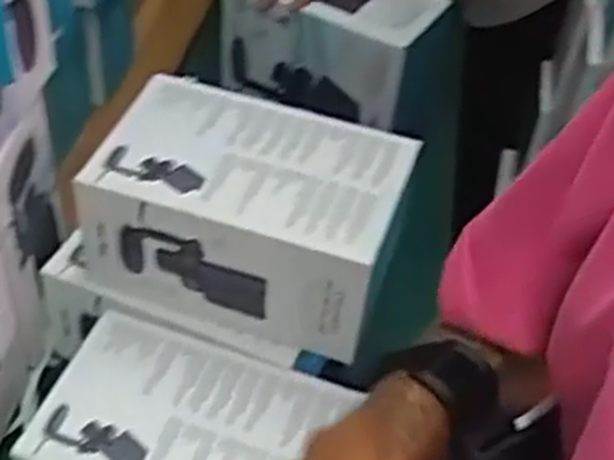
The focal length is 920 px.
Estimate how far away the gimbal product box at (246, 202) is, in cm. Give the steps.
Endpoints: (84, 164), (381, 255)
True span ≈ 25.0 cm
Apparent span = √((381 - 84)² + (255 - 164)²) = 311 px
Depth = focal length · true span / apparent span = 920 · 25.0 / 311 = 74.0 cm
